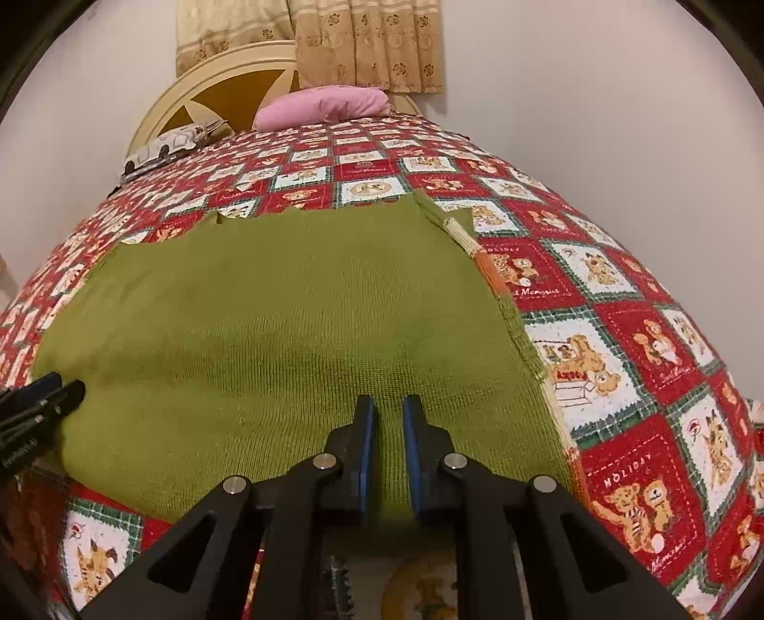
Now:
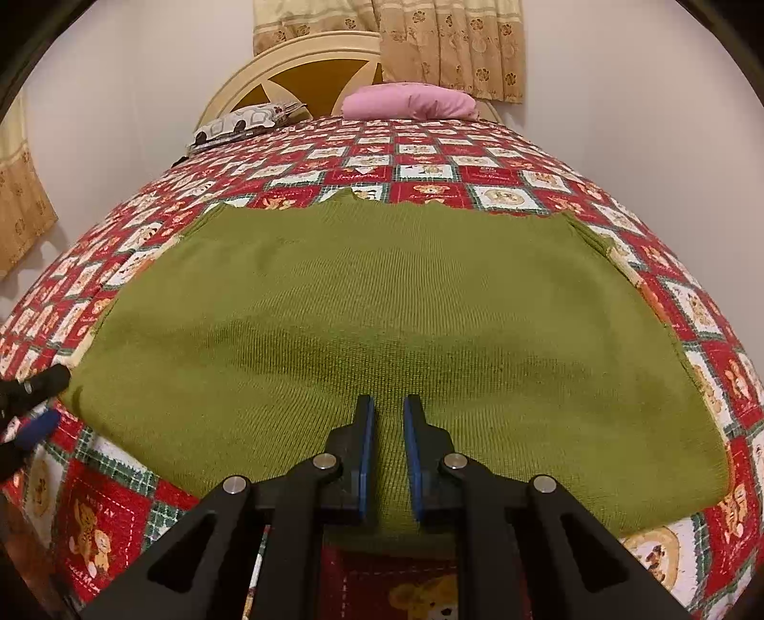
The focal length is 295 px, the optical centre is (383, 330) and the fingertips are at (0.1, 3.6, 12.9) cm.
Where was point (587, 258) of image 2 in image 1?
[426, 234]
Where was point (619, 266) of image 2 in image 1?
[456, 238]
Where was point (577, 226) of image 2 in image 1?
[422, 204]
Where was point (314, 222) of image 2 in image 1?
[176, 250]
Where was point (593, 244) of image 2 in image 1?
[432, 219]
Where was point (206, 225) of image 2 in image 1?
[103, 266]
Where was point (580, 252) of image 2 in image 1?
[420, 229]
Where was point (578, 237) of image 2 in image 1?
[421, 214]
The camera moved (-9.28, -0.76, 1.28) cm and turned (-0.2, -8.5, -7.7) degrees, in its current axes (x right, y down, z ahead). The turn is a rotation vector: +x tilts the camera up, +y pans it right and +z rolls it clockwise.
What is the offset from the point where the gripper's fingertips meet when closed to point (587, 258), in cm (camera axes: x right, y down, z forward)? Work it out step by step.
Same point in image 1: (426, 234)
Lens distortion: too large to triangulate
Depth ≈ 17.5 cm
Right of the camera ≈ 15.0 cm
Down from the camera ≈ -5.4 cm
Offset = (right, down, depth) - fingertips = (15.0, -5.4, 17.5) - (0.1, 3.6, 12.9) = (14.9, -9.0, 4.6) cm
Between the fingers? no
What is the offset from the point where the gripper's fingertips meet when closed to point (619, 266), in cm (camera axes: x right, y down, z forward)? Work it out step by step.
Same point in image 1: (456, 238)
Lens distortion: too large to triangulate
Depth ≈ 16.5 cm
Right of the camera ≈ 17.7 cm
Down from the camera ≈ -4.8 cm
Offset = (right, down, depth) - fingertips = (17.7, -4.8, 16.5) - (0.1, 3.6, 12.9) = (17.6, -8.4, 3.6) cm
Between the fingers? no
